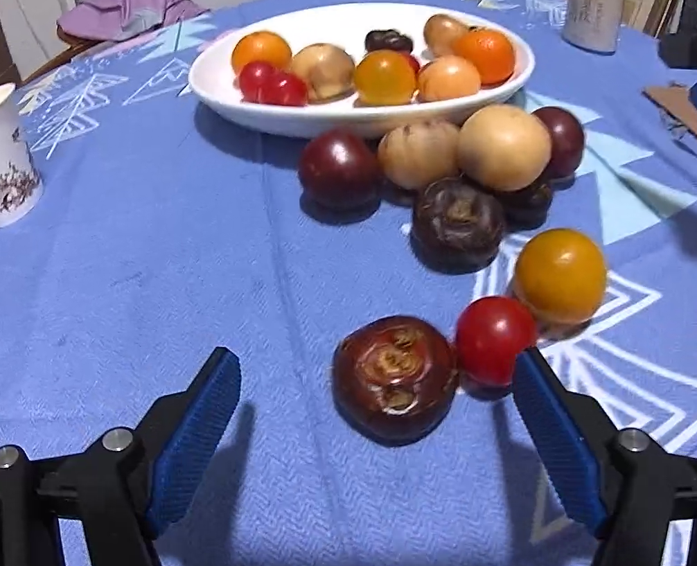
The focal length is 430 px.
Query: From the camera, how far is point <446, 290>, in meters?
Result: 0.172m.
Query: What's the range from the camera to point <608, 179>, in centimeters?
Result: 21.1cm.
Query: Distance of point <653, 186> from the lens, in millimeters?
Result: 205mm.
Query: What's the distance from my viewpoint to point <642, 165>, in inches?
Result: 8.6in.
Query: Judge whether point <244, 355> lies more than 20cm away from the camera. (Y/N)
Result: N.
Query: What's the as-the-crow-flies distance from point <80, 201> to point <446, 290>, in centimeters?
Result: 23.1cm.
